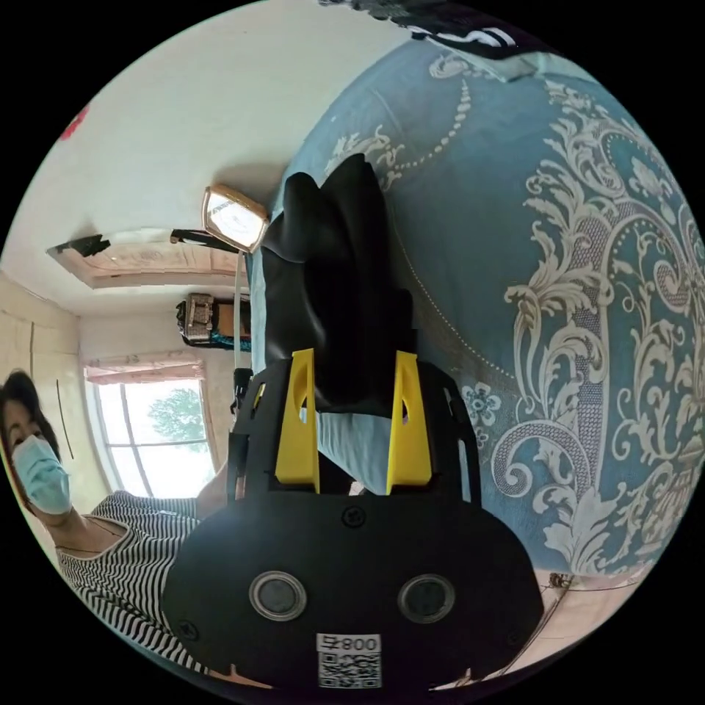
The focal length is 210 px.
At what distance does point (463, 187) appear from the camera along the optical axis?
0.194m

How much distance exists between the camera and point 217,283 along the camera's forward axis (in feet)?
7.990

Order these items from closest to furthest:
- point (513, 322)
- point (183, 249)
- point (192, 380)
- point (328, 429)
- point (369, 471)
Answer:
point (513, 322) < point (369, 471) < point (328, 429) < point (183, 249) < point (192, 380)

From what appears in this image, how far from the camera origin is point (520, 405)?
16.9cm

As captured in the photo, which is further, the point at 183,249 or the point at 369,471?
the point at 183,249

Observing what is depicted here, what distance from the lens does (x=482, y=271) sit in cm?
19.6

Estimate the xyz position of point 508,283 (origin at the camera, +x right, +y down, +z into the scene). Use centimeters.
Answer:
(16.3, -8.0, 17.3)

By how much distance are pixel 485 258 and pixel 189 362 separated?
452.1 centimetres

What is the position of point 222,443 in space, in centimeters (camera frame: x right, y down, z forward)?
(-284.0, 179.8, 366.3)

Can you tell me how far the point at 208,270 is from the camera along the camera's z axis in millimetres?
2193

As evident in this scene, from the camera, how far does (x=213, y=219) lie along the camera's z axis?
1.046m

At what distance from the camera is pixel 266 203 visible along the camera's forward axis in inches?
39.07

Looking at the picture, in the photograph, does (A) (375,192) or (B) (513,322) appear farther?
(A) (375,192)

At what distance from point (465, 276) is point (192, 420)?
196.18 inches

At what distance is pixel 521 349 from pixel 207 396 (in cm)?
463.4

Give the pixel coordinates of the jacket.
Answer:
(331, 294)

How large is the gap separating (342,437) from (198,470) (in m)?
5.215

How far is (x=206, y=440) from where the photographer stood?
3548mm
